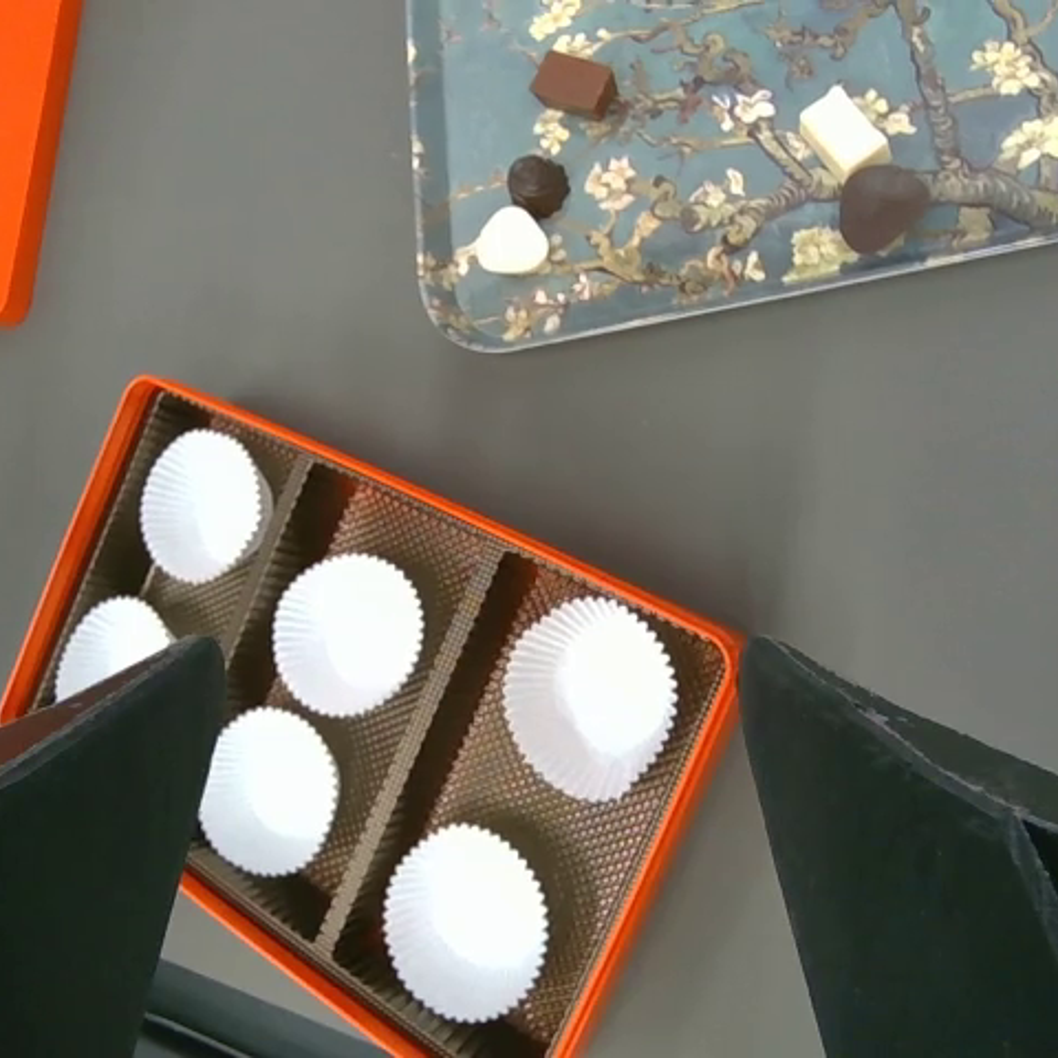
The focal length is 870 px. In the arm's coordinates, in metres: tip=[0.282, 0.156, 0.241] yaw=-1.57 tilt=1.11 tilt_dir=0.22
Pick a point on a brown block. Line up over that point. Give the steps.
Brown block: at (576, 87)
Where the gripper would land: (691, 681)
Gap right in the image: about -0.041 m
Gap up in the image: about 0.265 m
Image right, in the arm's axes = (cos(yaw), sin(yaw)) = (cos(-1.57), sin(-1.57)) = (0.001, -1.000)
Image up, in the arm's axes = (-sin(yaw), cos(yaw)) = (1.000, 0.001)
Move = gap right * image right + gap up * image up = -0.041 * (0.001, -1.000) + 0.265 * (1.000, 0.001) = (0.265, 0.041) m
Target = tip + move = (0.282, 0.156) + (0.265, 0.041) = (0.547, 0.197) m
Length of the move = sqrt(0.265^2 + 0.041^2) = 0.268 m
Lined up to begin with (within 0.02 m)? 0.268 >= 0.02, so no
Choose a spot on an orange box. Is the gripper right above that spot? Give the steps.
Orange box: at (252, 935)
Where the gripper would land: (691, 681)
Gap right in the image: about -0.183 m
Gap up in the image: about -0.105 m
Image right, in the arm's axes = (cos(yaw), sin(yaw)) = (cos(-1.57), sin(-1.57)) = (0.001, -1.000)
Image up, in the arm's axes = (-sin(yaw), cos(yaw)) = (1.000, 0.001)
Move = gap right * image right + gap up * image up = -0.183 * (0.001, -1.000) + (-0.105) * (1.000, 0.001) = (-0.105, 0.183) m
Target = tip + move = (0.282, 0.156) + (-0.105, 0.183) = (0.177, 0.339) m
Length of the move = sqrt((-0.105)^2 + 0.183^2) = 0.211 m
Lined up (within 0.02 m)? 0.211 >= 0.02, so no
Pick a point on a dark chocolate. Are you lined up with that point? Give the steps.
Dark chocolate: at (536, 181)
Where the gripper would land: (691, 681)
Gap right in the image: about -0.062 m
Gap up in the image: about 0.225 m
Image right, in the arm's axes = (cos(yaw), sin(yaw)) = (cos(-1.57), sin(-1.57)) = (0.001, -1.000)
Image up, in the arm's axes = (-sin(yaw), cos(yaw)) = (1.000, 0.001)
Move = gap right * image right + gap up * image up = -0.062 * (0.001, -1.000) + 0.225 * (1.000, 0.001) = (0.225, 0.062) m
Target = tip + move = (0.282, 0.156) + (0.225, 0.062) = (0.507, 0.218) m
Length of the move = sqrt(0.225^2 + 0.062^2) = 0.233 m
Lined up (within 0.02 m)? 0.233 >= 0.02, so no
